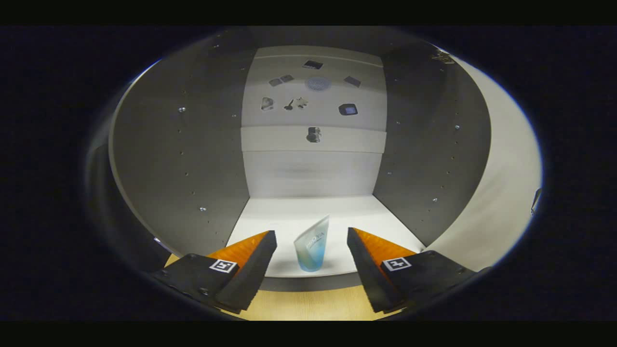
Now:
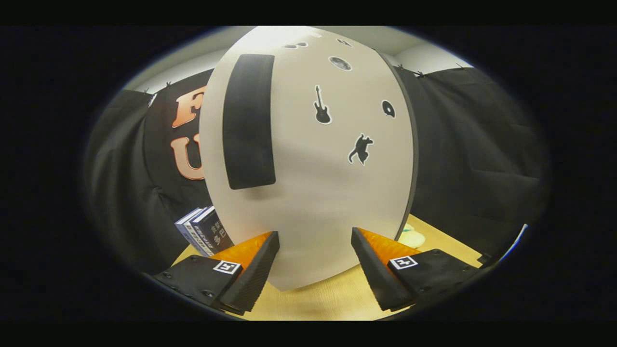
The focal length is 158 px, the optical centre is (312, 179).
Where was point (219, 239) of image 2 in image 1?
hidden
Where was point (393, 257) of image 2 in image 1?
on the gripper
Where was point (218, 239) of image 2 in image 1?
hidden
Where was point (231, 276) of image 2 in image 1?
on the gripper
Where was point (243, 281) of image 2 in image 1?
on the gripper
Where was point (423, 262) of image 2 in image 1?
on the gripper
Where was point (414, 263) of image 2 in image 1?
on the gripper
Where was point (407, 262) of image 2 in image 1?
on the gripper
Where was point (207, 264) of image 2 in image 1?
on the gripper
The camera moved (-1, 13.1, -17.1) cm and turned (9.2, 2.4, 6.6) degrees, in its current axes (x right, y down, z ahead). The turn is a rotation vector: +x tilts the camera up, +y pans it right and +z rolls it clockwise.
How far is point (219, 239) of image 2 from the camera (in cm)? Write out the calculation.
In image 1: hidden, so can't triangulate
Depth by eye ≈ 43.0 cm
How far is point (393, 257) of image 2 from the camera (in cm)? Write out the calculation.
In image 1: it moves with the camera, so can't triangulate
Depth by eye ≈ 9.1 cm
